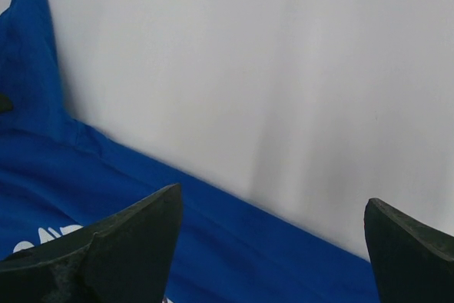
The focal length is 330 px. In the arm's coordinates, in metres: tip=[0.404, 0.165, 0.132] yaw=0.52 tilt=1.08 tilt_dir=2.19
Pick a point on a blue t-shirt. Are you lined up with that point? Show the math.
Blue t-shirt: at (272, 289)
Going straight down, the gripper lands at: (297, 215)
Gap right in the picture ≈ -0.019 m
Gap up in the picture ≈ -0.056 m
Picture right, in the arm's axes = (cos(yaw), sin(yaw)) = (cos(0.52), sin(0.52)) = (0.868, 0.497)
Picture up, in the arm's axes = (-sin(yaw), cos(yaw)) = (-0.497, 0.868)
Move = gap right · picture right + gap up · picture up = -0.019 · (0.868, 0.497) + (-0.056) · (-0.497, 0.868) = (0.011, -0.058) m
Target = tip + move = (0.404, 0.165) + (0.011, -0.058) = (0.415, 0.107) m
Length of the move = √(0.011² + (-0.058)²) = 0.059 m
Lined up (within 0.02 m)? 0.059 ≥ 0.02, so no
